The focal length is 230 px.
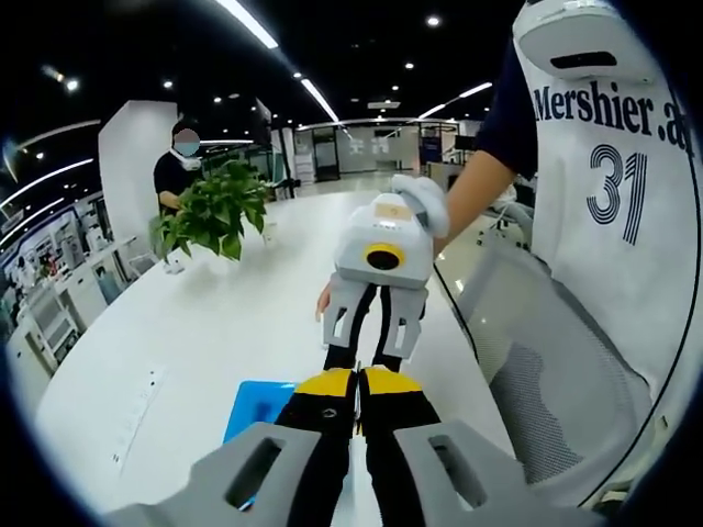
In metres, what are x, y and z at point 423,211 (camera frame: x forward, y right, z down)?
(0.172, 0.055, -0.043)

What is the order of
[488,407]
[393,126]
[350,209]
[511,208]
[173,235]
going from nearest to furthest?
[488,407], [173,235], [350,209], [511,208], [393,126]

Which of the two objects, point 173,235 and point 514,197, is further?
point 514,197

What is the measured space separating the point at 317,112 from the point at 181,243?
5478mm

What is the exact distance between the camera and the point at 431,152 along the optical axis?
5113 mm

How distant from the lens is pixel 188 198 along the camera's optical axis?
1.764 ft

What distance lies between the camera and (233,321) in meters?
0.457

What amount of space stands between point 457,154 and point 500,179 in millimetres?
4859

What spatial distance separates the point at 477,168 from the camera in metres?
0.285

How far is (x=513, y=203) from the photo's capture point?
1812 mm

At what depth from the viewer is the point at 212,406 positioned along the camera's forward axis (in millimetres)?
261

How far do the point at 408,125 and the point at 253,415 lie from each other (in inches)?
240.11

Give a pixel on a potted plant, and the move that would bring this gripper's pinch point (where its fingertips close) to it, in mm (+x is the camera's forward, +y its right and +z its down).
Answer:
[209,214], offset (389, -374, -190)

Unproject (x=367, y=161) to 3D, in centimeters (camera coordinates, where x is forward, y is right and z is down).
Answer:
(518.5, 35.5, -250.5)

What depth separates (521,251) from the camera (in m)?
0.308

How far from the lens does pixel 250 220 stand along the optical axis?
0.616 metres

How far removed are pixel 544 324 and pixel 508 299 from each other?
84 mm

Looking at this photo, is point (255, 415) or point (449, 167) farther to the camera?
point (449, 167)
